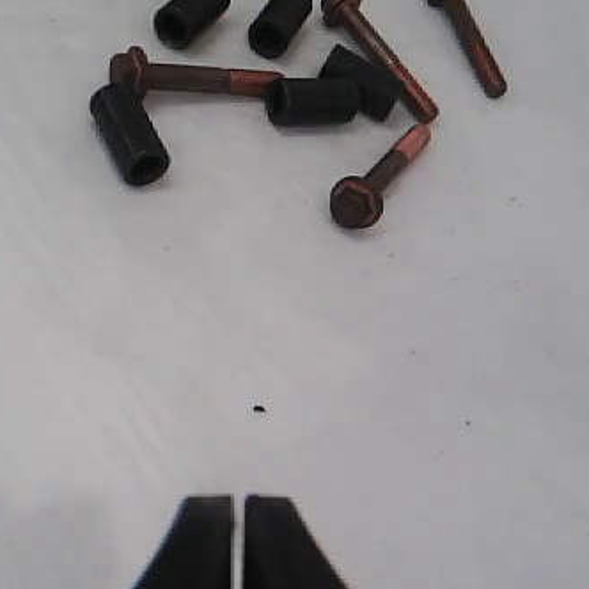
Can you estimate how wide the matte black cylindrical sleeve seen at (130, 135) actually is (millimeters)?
~18 mm
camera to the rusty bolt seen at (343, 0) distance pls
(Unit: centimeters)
~38.8 cm
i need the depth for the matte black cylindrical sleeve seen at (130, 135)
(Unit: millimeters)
~305 mm
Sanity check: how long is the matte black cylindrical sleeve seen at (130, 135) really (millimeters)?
~37 mm
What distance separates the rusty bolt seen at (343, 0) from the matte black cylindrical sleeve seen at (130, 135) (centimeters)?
~14.1 cm
